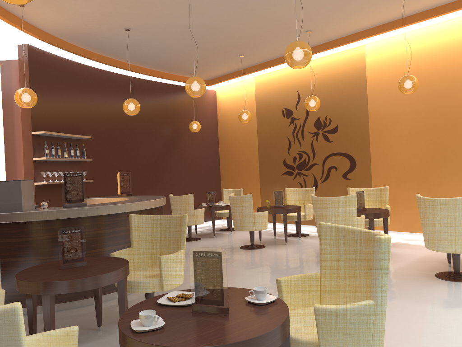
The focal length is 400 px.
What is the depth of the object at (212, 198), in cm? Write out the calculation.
Edges: (211, 191), (212, 204)
True size ≈ 31.0 cm
Size in the image = √((212 − 211)² + (204 − 191)²) = 13 px
Distance = focal length × true size / size in the image = 400 × 31.0 / 13 = 953.8 cm
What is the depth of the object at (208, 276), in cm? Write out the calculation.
Edges: (207, 247), (210, 313)
True size ≈ 33.8 cm
Size in the image = √((210 − 207)² + (313 − 247)²) = 66 px
Distance = focal length × true size / size in the image = 400 × 33.8 / 66 = 204.8 cm
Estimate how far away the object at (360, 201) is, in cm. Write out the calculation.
Edges: (360, 191), (361, 208)
True size ≈ 28.5 cm
Size in the image = √((361 − 360)² + (208 − 191)²) = 17 px
Distance = focal length × true size / size in the image = 400 × 28.5 / 17 = 670.6 cm
